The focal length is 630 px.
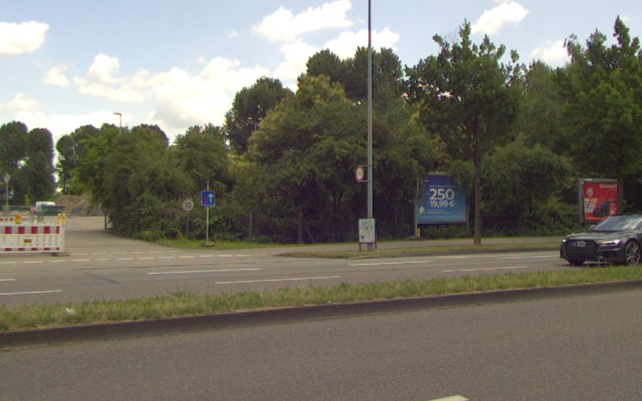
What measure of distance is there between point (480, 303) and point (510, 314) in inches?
29.0

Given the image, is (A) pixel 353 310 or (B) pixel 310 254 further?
(B) pixel 310 254

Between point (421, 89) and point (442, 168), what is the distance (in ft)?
35.4

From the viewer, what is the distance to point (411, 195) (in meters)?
31.2

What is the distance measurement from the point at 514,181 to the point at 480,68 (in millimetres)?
13560

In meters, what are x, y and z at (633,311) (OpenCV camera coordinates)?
(4.03, 1.38, 8.29)

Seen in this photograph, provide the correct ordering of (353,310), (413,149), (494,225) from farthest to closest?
(494,225), (413,149), (353,310)

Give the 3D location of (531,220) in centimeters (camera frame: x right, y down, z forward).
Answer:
(1341, 123, 4074)

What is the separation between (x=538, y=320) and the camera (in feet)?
25.0

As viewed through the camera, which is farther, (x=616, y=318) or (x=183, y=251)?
(x=183, y=251)

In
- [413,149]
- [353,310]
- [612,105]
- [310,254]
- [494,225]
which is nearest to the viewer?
[353,310]

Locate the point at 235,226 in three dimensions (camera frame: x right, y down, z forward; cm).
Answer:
(-453, 131, 3309)

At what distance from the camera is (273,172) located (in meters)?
31.5

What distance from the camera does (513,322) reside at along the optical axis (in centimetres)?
740

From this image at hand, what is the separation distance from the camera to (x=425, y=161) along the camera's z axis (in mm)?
35984

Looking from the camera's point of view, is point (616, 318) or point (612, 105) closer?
point (616, 318)

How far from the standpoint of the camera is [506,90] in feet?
81.3

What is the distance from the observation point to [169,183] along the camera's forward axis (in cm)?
3674

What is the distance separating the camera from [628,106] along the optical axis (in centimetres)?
2925

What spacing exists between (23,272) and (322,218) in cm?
2088

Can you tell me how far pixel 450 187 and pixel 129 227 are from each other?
18.5 metres

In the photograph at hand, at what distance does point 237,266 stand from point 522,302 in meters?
8.13

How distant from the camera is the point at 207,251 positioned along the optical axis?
20735 mm
